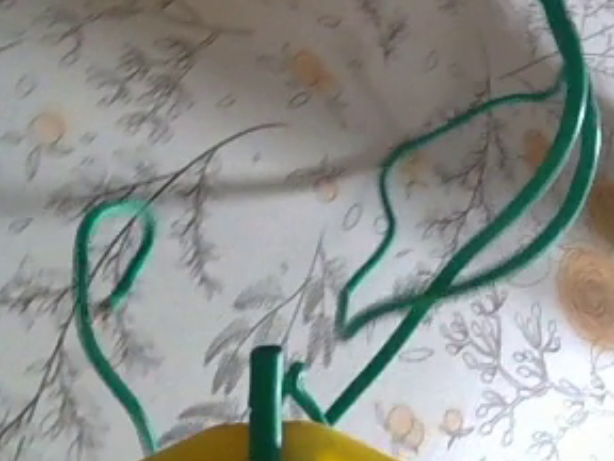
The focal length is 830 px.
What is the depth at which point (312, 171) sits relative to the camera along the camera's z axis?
0.263 metres

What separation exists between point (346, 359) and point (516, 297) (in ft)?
0.255

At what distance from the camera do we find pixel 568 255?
316 millimetres

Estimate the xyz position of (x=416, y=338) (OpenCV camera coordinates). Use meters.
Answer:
(0.034, 0.033, 0.265)

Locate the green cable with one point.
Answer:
(568, 114)

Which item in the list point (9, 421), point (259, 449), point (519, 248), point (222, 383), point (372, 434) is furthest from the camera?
point (519, 248)

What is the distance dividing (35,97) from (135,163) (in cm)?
3.3

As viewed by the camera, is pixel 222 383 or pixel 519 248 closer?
pixel 222 383

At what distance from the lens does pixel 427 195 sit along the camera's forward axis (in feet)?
0.939

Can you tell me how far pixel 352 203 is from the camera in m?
0.267

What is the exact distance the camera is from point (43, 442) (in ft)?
0.640

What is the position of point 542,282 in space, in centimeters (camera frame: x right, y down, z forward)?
(8.4, 1.8, 30.4)

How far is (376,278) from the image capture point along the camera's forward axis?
0.864 feet

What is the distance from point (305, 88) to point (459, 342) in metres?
0.096

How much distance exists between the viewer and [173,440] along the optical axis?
21.3cm

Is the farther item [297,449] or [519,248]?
[519,248]

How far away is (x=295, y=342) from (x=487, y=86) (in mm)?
139

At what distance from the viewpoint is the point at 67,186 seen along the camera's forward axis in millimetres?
216
